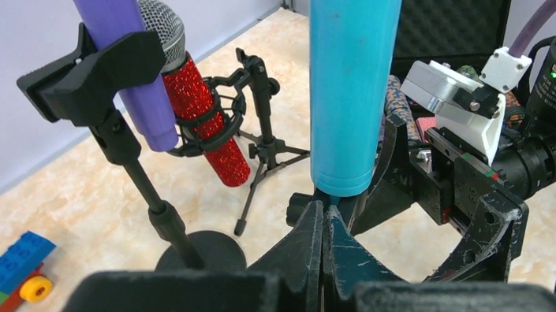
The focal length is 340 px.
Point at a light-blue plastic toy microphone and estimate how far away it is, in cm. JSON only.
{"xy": [356, 5], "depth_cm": 11.4}
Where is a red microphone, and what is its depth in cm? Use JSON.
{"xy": [191, 98], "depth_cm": 31.1}
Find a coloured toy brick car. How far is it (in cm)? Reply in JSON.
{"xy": [14, 284], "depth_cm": 37.7}
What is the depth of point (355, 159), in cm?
15.4
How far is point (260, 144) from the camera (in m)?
0.47
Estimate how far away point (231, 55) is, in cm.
71.8
